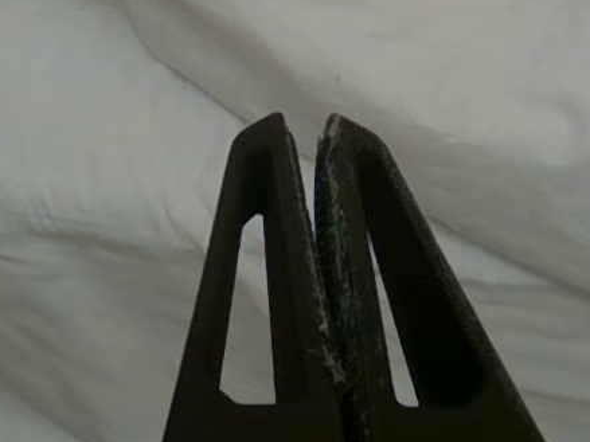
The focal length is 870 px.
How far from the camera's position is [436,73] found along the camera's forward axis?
443 millimetres

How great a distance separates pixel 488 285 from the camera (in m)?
0.474

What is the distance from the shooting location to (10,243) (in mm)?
494

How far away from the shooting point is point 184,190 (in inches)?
18.93

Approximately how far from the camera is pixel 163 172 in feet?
1.586

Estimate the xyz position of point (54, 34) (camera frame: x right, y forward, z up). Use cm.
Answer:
(-15.1, 53.4, 11.7)

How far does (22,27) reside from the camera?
1.772ft

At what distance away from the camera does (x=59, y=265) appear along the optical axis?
1.639ft

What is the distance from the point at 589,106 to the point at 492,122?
0.153ft

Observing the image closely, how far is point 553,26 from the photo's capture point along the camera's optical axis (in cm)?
45.0

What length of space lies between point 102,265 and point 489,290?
0.706ft

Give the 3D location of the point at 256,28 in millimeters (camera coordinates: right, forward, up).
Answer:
(-21, 455, 101)

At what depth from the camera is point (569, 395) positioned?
513 mm

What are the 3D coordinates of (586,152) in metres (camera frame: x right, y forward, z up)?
(0.140, 0.427, 0.033)
